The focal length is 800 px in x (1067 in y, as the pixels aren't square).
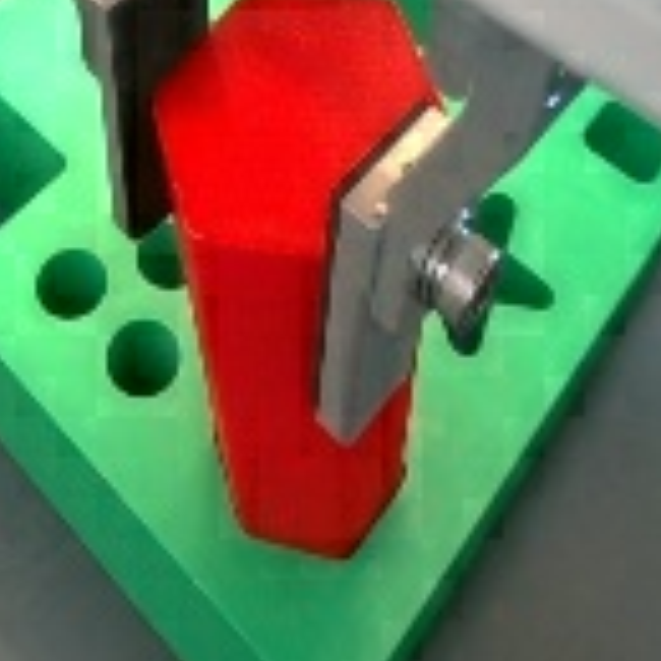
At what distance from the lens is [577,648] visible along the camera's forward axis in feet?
0.84

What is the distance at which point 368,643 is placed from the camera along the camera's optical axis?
7.57 inches

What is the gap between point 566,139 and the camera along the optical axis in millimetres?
297

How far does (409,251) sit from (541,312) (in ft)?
0.50

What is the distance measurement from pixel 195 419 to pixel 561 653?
12.9 cm

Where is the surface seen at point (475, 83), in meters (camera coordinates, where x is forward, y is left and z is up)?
(0.101, -0.017, 0.022)

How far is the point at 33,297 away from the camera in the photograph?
0.23 metres

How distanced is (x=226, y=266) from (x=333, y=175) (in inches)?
0.79

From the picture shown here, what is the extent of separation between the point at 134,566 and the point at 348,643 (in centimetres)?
6.8

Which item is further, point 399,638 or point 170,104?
point 399,638

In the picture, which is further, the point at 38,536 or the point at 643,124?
the point at 643,124

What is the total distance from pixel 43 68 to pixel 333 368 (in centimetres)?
19.5

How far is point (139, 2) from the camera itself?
131 mm

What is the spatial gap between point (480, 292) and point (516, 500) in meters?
0.18

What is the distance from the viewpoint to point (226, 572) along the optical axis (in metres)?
0.20

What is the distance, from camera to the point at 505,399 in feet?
0.78

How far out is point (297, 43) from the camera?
145mm

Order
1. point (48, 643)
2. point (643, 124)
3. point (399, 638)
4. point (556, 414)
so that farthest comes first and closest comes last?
point (643, 124) > point (556, 414) > point (48, 643) > point (399, 638)

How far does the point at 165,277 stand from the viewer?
26.6 cm

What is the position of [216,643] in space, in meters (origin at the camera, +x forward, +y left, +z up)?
(0.203, 0.030, -0.062)

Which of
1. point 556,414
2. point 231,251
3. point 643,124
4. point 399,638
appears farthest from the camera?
point 643,124

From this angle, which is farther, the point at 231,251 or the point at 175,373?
the point at 175,373

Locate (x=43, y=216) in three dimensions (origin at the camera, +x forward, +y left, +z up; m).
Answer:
(0.247, 0.091, 0.028)
